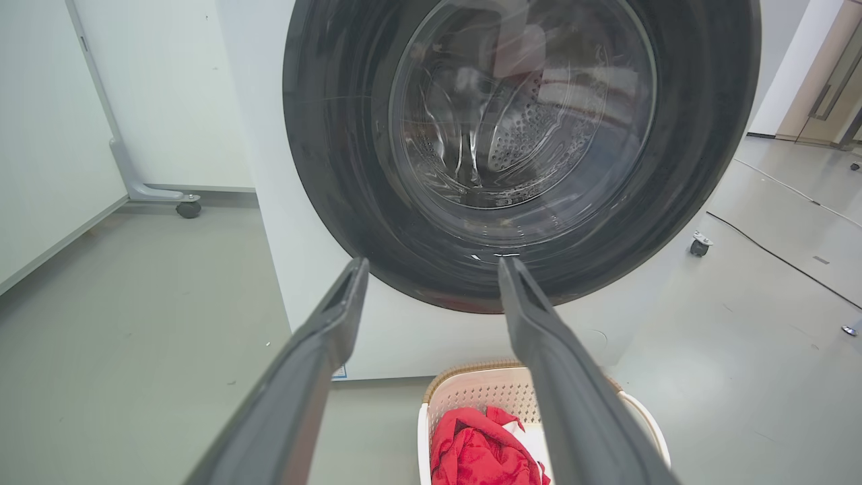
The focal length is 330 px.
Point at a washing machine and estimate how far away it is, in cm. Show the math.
Location: (480, 130)
Edge pixels: (256, 189), (712, 189)
Size in pixels = 712 - 256 = 456 px
True size ≈ 56.7 cm
Distance from the camera = focal length · true size / size in pixels = 330 · 56.7 / 456 = 41.0 cm
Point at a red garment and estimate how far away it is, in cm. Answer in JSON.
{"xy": [480, 457], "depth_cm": 41.5}
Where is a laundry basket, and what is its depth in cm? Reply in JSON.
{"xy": [483, 384], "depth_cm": 51.2}
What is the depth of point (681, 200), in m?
0.412
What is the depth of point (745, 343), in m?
0.799
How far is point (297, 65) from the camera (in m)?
0.301
